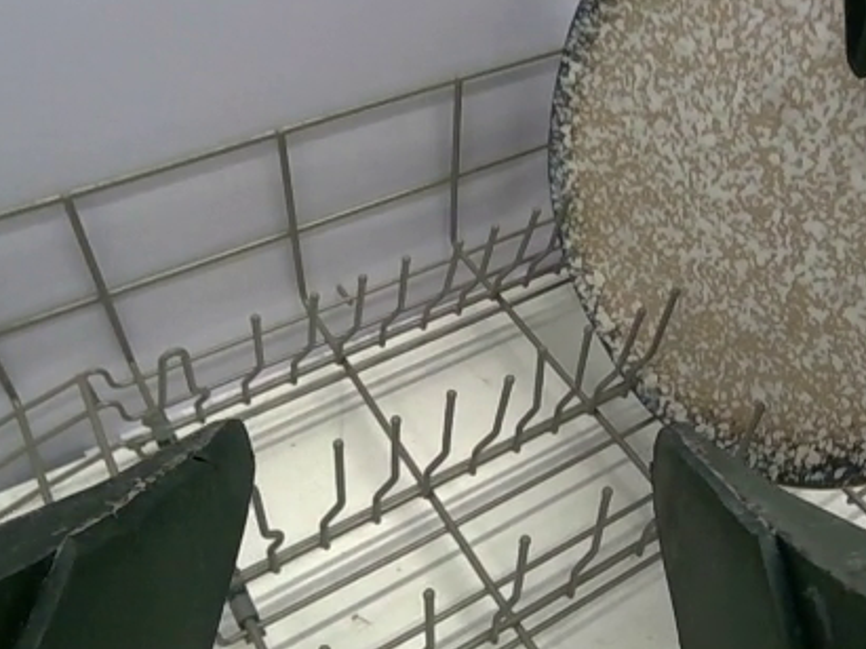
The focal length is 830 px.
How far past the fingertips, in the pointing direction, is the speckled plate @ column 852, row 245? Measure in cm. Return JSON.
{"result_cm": 17}
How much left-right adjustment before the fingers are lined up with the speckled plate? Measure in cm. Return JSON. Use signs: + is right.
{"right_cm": 16}
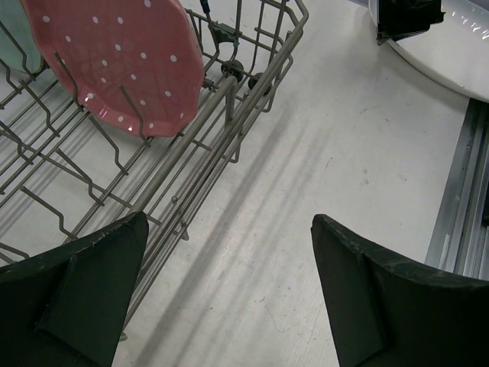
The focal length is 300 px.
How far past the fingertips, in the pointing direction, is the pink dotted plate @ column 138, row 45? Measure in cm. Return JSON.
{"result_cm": 21}
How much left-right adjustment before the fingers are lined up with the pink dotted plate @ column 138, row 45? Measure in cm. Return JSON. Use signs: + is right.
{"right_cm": -9}
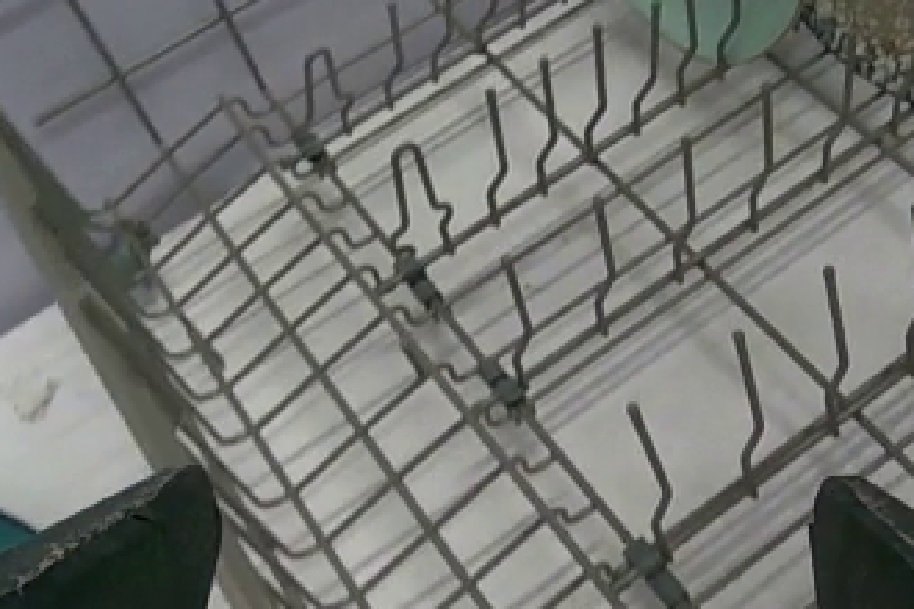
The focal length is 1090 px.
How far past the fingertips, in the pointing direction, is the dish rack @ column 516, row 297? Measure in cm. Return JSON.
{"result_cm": 26}
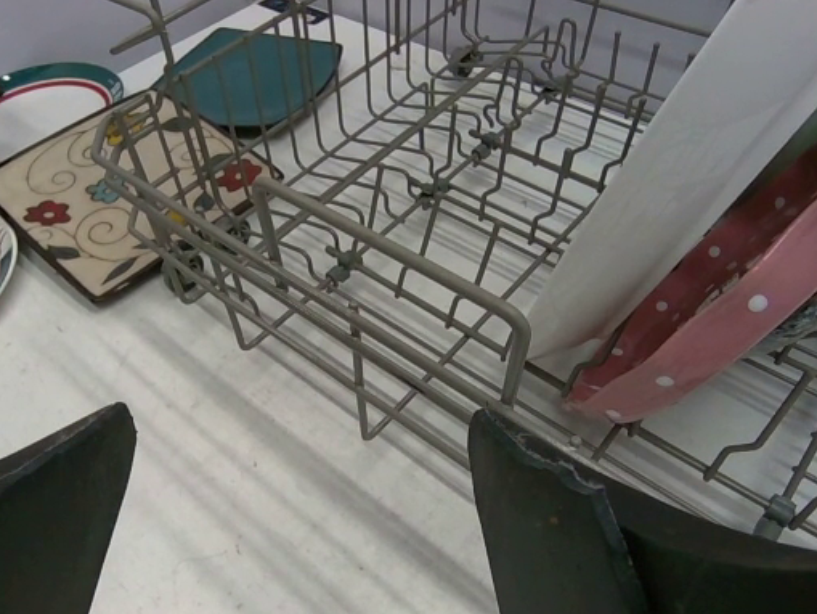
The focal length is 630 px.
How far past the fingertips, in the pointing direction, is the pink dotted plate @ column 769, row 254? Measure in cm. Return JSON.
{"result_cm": 10}
